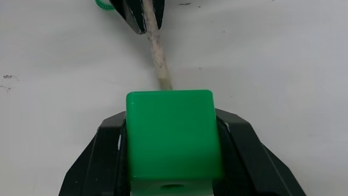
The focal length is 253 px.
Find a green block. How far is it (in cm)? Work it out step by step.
Location: (173, 138)
Edges: (128, 144), (219, 141)
Apparent size = √((219 - 128)² + (144 - 141)²) = 91 px
Real size ≈ 2.7 cm
Depth = focal length · real size / apparent size = 253 · 2.7 / 91 = 7.5 cm
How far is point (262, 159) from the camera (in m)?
0.064
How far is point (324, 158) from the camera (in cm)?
9.3
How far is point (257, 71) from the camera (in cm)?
10.9
